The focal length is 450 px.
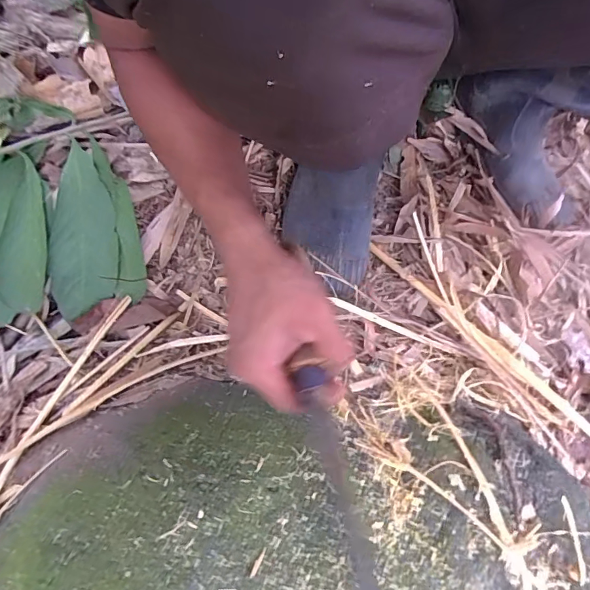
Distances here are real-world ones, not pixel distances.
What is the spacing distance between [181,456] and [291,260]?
0.630 feet

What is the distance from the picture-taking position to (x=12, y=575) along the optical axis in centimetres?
35.5

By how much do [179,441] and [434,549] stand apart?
0.220 m

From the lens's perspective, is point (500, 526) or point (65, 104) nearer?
point (500, 526)

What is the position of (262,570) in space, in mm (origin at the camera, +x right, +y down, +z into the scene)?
(-23, 199, 324)

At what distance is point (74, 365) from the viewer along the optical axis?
472 millimetres

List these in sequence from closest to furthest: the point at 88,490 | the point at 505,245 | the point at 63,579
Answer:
the point at 63,579 → the point at 88,490 → the point at 505,245

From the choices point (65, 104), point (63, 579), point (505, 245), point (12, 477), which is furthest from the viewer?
point (505, 245)

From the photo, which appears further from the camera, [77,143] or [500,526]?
[77,143]

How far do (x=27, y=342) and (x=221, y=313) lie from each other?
213 millimetres

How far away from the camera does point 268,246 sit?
0.317 metres

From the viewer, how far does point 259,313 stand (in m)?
0.300

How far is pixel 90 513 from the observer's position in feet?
1.162

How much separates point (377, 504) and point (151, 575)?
0.180 meters

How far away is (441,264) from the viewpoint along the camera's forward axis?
0.538m

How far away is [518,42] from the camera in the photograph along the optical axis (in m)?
0.432

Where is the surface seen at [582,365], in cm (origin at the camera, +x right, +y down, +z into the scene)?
(38.0, 9.3, 60.4)

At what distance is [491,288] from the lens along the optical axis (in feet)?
1.768

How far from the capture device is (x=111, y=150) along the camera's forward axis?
1.740ft

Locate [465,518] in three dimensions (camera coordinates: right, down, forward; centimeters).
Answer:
(13.4, 17.5, 35.6)

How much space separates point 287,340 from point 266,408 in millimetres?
145

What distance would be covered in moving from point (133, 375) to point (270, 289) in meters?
0.250

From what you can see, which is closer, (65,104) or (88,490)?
(88,490)
